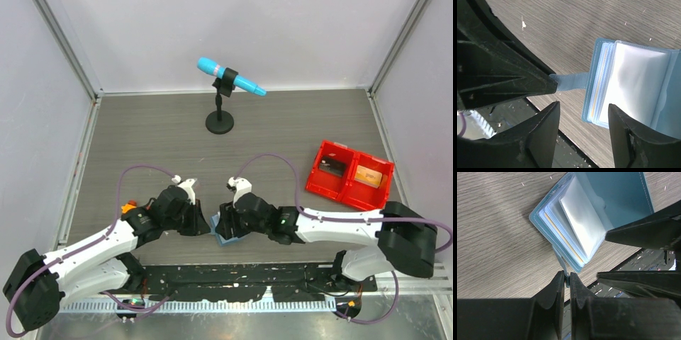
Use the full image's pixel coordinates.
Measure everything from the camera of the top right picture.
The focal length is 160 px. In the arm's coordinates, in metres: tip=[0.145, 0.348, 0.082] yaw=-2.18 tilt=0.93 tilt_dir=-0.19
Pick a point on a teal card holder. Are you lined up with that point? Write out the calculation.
Teal card holder: at (651, 92)
Where the gripper would land if lowered vertically: (600, 101)
Gap right in the picture: about 0.053 m
Gap up in the picture: about 0.013 m
Picture right, in the arm's axes = (cos(yaw), sin(yaw)) = (cos(-2.18), sin(-2.18)) = (-0.572, -0.820)
Picture up, in the arm's axes = (-sin(yaw), cos(yaw)) = (0.820, -0.572)
Move = gap right * picture right + gap up * picture up = 0.053 * (-0.572, -0.820) + 0.013 * (0.820, -0.572) = (-0.020, -0.051) m
Goal = tip + move = (0.145, 0.348) + (-0.020, -0.051) = (0.125, 0.297) m
Distance to move = sqrt((-0.020)^2 + (-0.051)^2) = 0.055 m
Lined up (within 0.02 m)? 0.055 >= 0.02, so no
